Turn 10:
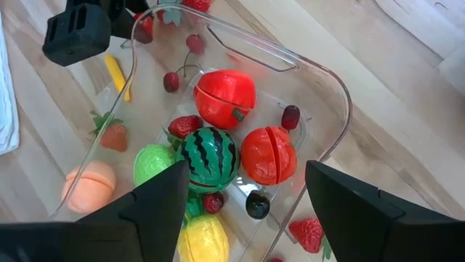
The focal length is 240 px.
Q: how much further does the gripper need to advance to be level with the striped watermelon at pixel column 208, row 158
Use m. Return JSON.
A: {"estimate_m": 0.087}
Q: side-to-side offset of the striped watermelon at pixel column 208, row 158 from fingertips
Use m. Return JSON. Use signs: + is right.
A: {"right_m": -0.030}
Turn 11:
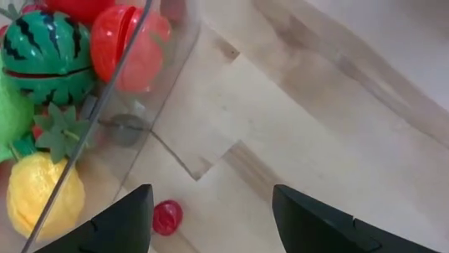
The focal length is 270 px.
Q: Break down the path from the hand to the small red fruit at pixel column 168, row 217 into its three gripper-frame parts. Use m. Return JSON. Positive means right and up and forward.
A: {"right_m": -0.028, "up_m": -0.050, "forward_m": 0.058}
